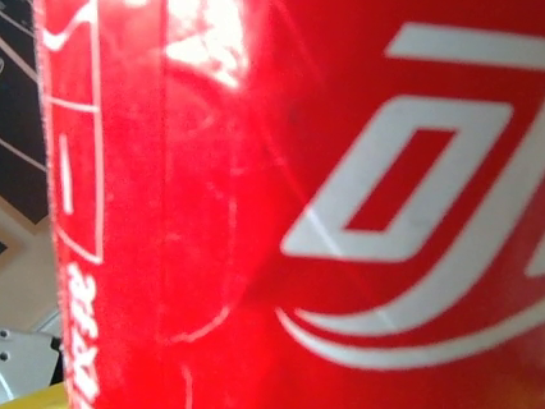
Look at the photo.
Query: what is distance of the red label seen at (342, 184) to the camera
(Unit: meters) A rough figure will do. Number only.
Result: 0.05
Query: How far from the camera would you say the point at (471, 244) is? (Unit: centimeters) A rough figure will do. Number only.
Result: 5
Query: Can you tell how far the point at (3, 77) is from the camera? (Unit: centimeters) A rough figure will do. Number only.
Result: 58
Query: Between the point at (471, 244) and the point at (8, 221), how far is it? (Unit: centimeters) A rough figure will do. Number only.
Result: 69
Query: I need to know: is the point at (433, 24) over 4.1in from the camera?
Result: No
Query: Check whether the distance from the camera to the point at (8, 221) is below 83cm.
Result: Yes
